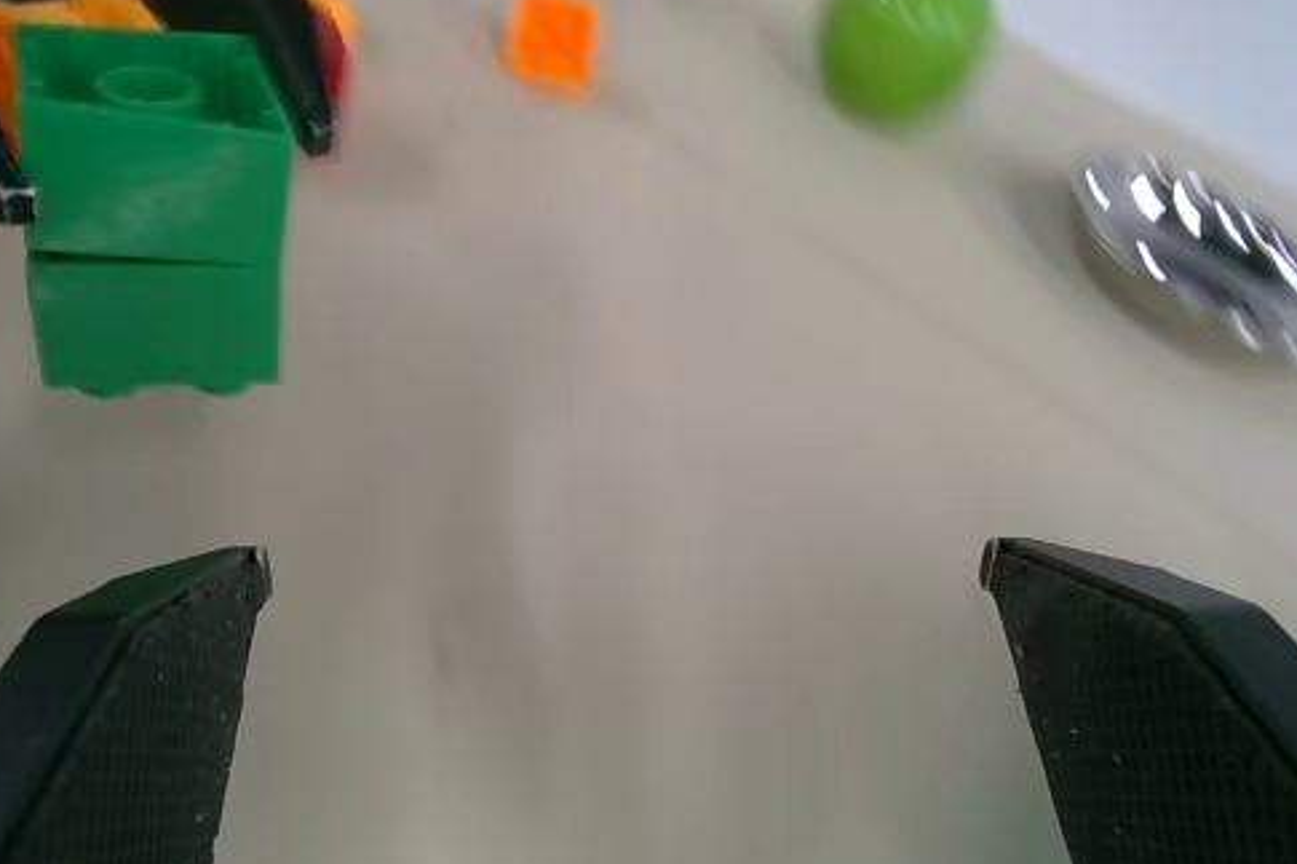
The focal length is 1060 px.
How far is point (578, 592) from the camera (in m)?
0.235
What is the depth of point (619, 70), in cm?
45.2
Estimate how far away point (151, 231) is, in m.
0.155
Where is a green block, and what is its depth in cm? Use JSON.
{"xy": [156, 132], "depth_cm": 14.4}
